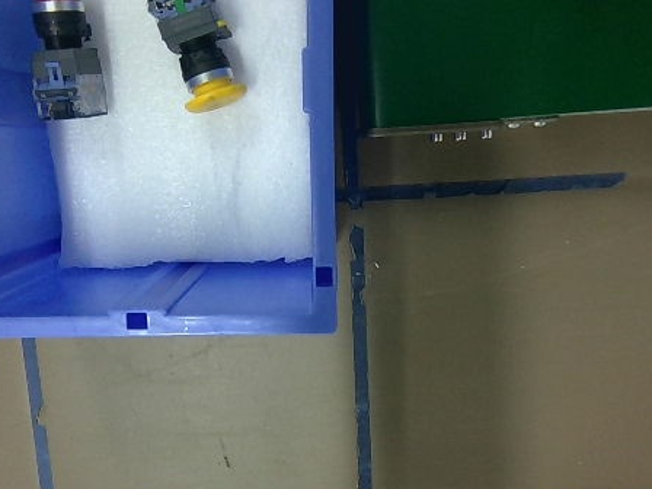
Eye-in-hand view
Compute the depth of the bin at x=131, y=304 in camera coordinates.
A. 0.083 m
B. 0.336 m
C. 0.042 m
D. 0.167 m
B. 0.336 m
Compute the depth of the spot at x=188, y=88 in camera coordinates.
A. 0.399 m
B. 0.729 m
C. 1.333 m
A. 0.399 m
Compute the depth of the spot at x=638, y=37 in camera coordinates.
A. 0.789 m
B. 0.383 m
B. 0.383 m
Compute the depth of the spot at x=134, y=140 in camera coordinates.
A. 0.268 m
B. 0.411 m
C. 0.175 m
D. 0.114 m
B. 0.411 m
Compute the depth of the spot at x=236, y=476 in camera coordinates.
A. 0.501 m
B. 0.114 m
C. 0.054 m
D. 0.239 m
A. 0.501 m
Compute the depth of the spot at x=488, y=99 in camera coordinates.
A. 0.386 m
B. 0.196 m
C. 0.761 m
A. 0.386 m
